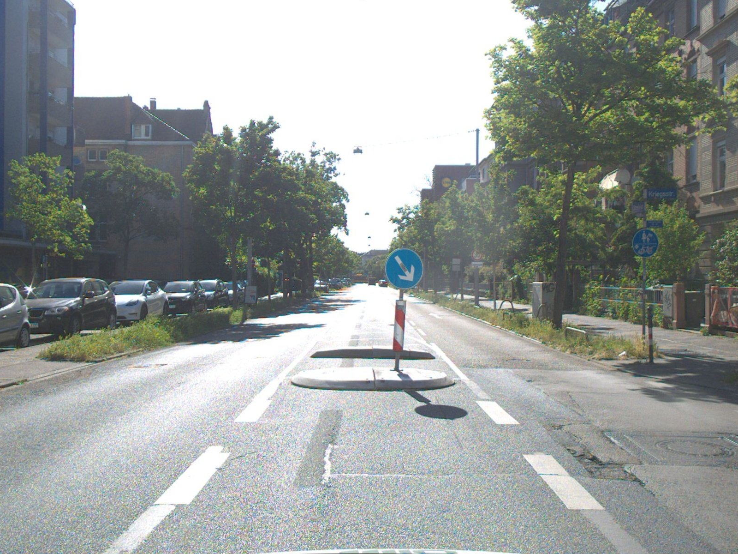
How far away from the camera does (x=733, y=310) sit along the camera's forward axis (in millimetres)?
20054

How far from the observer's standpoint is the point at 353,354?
592 inches

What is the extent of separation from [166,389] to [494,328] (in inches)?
671

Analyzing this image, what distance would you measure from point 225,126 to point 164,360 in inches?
763

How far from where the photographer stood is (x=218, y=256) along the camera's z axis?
70.6m

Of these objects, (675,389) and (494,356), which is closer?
(675,389)

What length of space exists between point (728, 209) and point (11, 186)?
142 feet

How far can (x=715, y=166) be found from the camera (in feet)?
111

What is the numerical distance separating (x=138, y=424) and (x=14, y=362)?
797 cm

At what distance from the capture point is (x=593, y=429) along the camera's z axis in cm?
775

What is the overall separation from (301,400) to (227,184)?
22.4m

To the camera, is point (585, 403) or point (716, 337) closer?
point (585, 403)

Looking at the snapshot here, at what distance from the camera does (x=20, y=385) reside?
1141cm

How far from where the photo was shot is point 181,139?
6707 cm

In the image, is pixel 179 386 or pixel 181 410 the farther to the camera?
pixel 179 386

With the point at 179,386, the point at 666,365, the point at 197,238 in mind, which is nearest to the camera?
the point at 179,386

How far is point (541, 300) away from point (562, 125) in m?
7.20

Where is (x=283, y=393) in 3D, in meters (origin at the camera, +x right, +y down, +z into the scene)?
(-1.18, 1.54, 10.31)

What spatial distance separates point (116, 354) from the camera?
53.5ft

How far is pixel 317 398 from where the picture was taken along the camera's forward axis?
31.5ft

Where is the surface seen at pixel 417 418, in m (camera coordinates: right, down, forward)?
(0.54, 1.50, 8.32)

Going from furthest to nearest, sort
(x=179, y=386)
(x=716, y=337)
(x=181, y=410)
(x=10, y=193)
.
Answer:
1. (x=10, y=193)
2. (x=716, y=337)
3. (x=179, y=386)
4. (x=181, y=410)

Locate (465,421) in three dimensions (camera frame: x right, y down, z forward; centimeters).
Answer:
(105, 150, 815)
